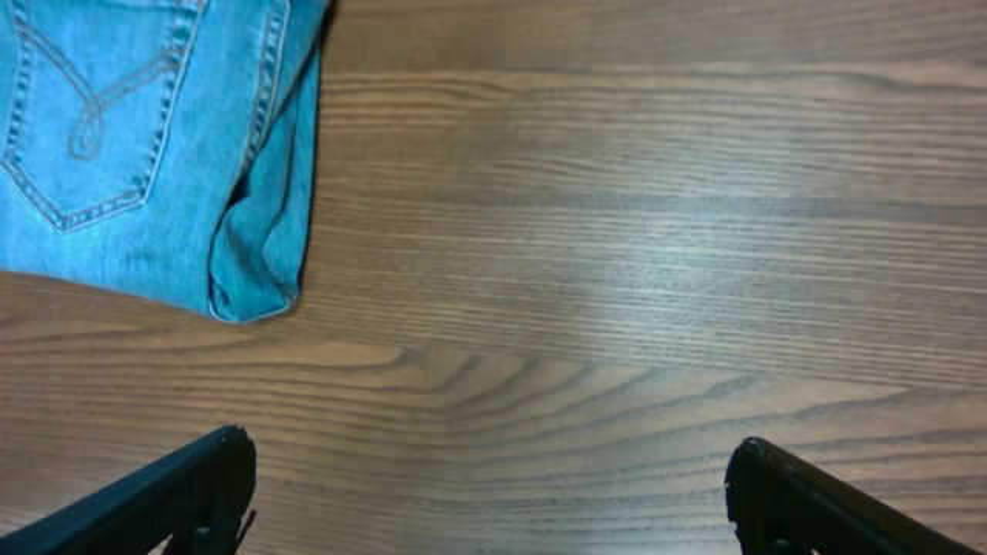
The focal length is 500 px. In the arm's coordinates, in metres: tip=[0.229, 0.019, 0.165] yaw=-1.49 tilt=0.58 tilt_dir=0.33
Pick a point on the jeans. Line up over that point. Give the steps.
Jeans: pixel (159, 90)
Where the gripper would land: (543, 375)
Error right in the picture ≈ -0.206 m
Error up in the picture ≈ 0.150 m
Picture right, in the arm's axes = (cos(yaw), sin(yaw)) = (cos(-1.49), sin(-1.49)) = (0.081, -0.997)
Picture up, in the arm's axes = (-sin(yaw), cos(yaw)) = (0.997, 0.081)
Move = error right * picture right + error up * picture up = -0.206 * (0.081, -0.997) + 0.150 * (0.997, 0.081) = (0.133, 0.218) m
Target = tip + move = (0.229, 0.019) + (0.133, 0.218) = (0.362, 0.237) m
Distance to move = sqrt(0.133^2 + 0.218^2) = 0.255 m
Already lined up (within 0.02 m)? 0.255 >= 0.02, so no
